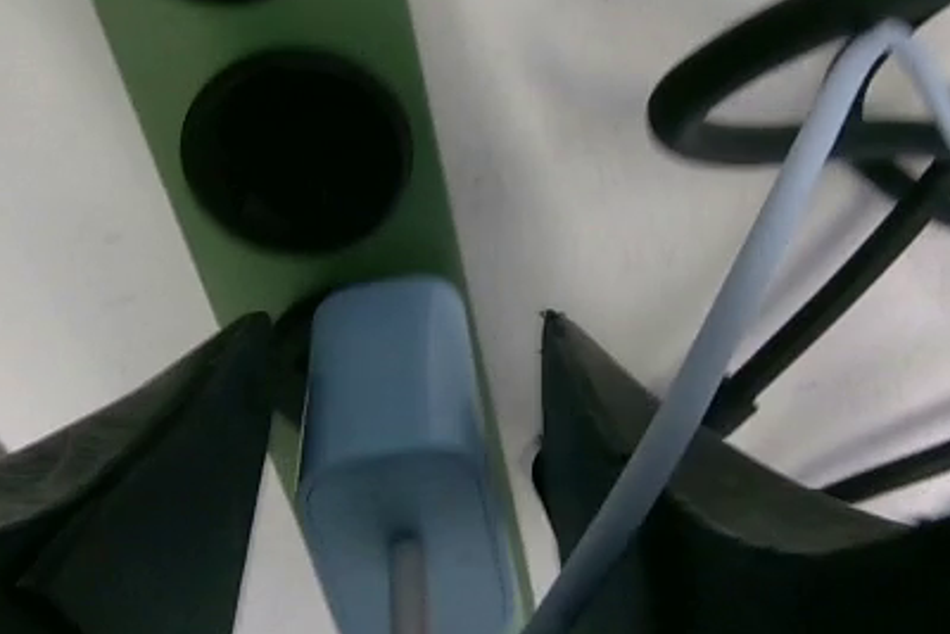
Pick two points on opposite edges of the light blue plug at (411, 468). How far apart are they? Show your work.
Actual span ≈ 2.6 cm
Edges: (298, 492), (484, 454)
Span in the image = √((484 − 298)² + (492 − 454)²) = 190 px
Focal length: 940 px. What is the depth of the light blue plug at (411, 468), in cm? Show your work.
Distance = focal length × actual span / span in the image = 940 × 2.6 / 190 = 12.9 cm
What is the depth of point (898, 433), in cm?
24.3
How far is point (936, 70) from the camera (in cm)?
18.1
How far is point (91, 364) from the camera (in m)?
0.205
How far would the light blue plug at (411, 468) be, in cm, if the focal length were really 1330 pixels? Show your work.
Distance = focal length × actual span / span in the image = 1330 × 2.6 / 190 = 18.2 cm
